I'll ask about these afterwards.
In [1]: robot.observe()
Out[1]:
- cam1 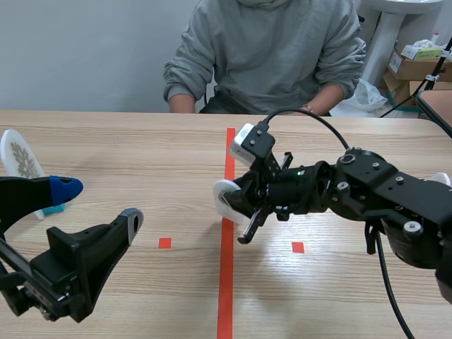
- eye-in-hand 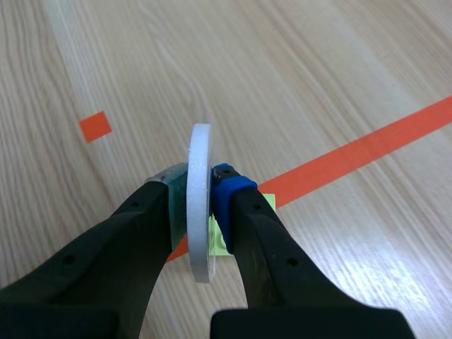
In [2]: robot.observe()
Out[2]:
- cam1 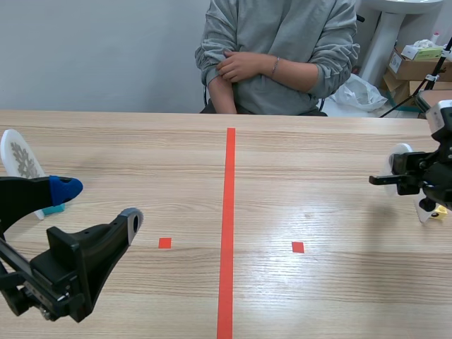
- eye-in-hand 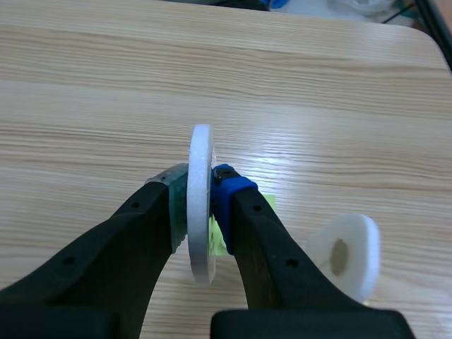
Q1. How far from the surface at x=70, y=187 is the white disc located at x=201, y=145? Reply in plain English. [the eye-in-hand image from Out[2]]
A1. The distance separating the white disc located at x=201, y=145 and the surface at x=70, y=187 is roughly 17 centimetres.

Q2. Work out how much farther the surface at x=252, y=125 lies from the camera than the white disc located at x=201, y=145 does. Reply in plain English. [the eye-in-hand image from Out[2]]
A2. The surface at x=252, y=125 is more remote from the camera than the white disc located at x=201, y=145 by 17 centimetres.

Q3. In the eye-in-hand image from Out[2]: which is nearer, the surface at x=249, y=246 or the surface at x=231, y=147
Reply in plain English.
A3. Of the surface at x=249, y=246 and the surface at x=231, y=147, the camera is closer to the surface at x=249, y=246.

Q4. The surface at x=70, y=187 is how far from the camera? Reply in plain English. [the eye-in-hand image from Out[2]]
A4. Seen from the camera, the surface at x=70, y=187 lies at a depth of 22 centimetres.

